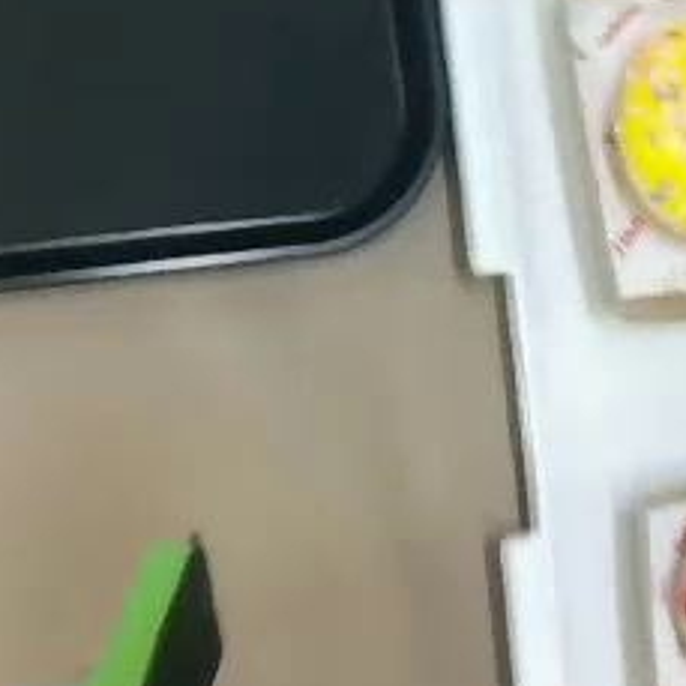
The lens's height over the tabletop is 15.7 inches.
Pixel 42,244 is 0.0 inches above the tabletop.
